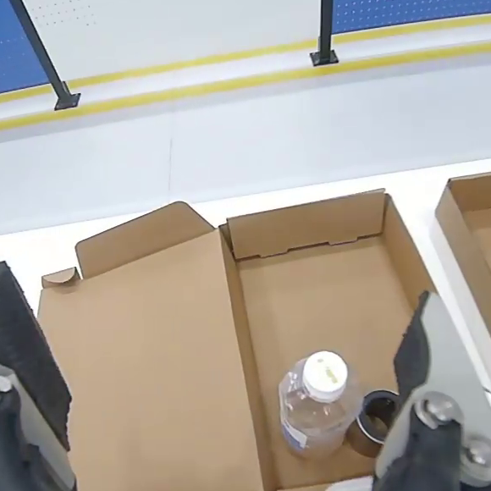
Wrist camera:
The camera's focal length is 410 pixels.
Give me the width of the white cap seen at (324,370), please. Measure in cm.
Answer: 3.1
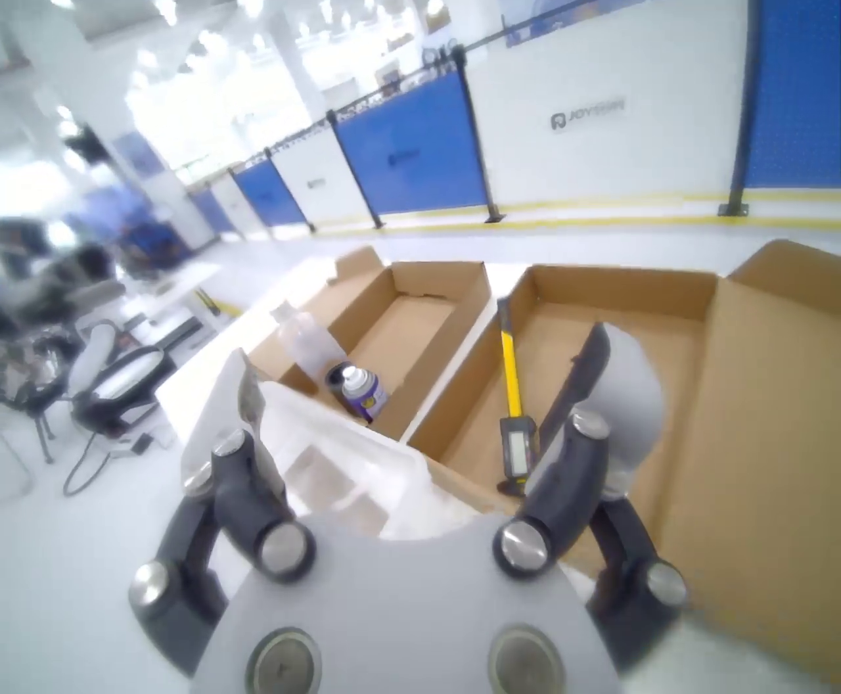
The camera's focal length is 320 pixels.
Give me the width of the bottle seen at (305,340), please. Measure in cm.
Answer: 6.0
